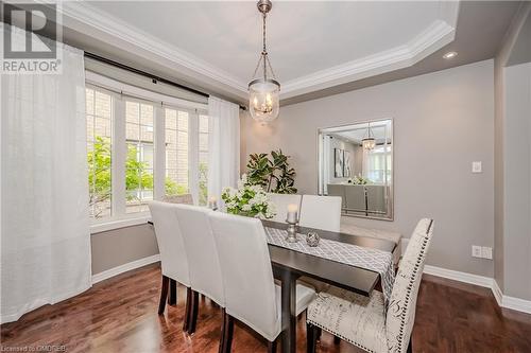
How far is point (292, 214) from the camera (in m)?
1.749
